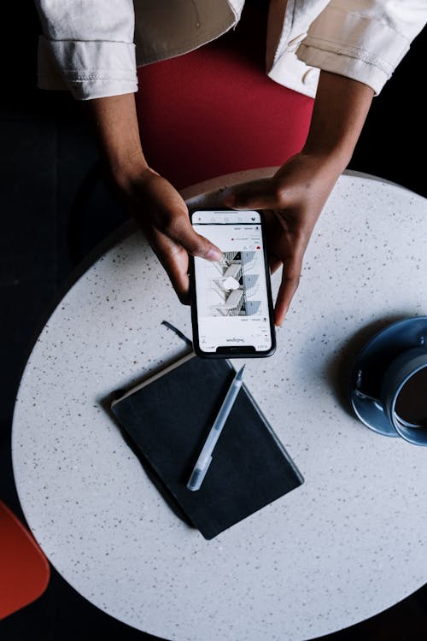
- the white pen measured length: 148mm
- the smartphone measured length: 151mm
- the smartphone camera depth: 999mm
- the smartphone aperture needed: 81mm
